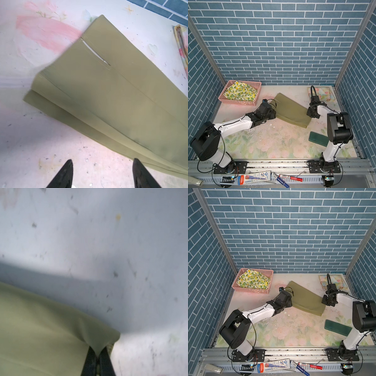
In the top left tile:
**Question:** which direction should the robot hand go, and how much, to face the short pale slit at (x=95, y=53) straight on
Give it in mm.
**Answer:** Left 11 mm, up 73 mm

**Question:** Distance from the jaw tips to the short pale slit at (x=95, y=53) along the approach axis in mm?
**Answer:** About 186 mm

